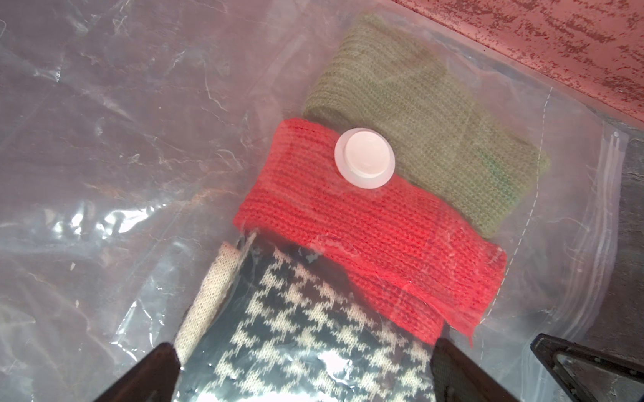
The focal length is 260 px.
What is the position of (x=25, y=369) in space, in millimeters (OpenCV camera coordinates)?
(-230, 123, 181)

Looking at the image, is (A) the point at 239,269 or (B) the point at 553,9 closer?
(A) the point at 239,269

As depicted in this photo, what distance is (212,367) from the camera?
0.155 metres

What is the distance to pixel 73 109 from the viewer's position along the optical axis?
225mm

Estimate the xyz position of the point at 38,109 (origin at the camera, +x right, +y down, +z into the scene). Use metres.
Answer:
(-0.260, -0.079, 0.219)

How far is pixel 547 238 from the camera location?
0.936 ft

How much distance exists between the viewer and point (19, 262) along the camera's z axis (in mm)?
193

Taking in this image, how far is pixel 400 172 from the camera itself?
10.04 inches

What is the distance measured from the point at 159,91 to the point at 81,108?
0.071 meters

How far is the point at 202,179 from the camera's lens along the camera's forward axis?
0.235 m

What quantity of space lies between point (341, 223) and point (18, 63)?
1.086 feet

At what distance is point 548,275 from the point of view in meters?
0.278

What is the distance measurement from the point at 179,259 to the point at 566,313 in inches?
14.89

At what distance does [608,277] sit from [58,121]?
56.4cm

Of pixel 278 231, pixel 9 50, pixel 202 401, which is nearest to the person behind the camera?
pixel 202 401

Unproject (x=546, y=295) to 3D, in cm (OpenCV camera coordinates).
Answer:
(22.3, 9.0, 27.3)

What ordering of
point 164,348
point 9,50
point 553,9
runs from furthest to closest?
point 553,9, point 9,50, point 164,348

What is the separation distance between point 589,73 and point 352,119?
1.004 ft

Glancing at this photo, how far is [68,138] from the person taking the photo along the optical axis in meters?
0.219

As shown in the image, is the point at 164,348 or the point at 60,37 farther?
the point at 60,37

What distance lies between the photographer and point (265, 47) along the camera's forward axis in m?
0.273

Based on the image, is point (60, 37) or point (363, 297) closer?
point (363, 297)

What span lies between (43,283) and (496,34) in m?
0.521
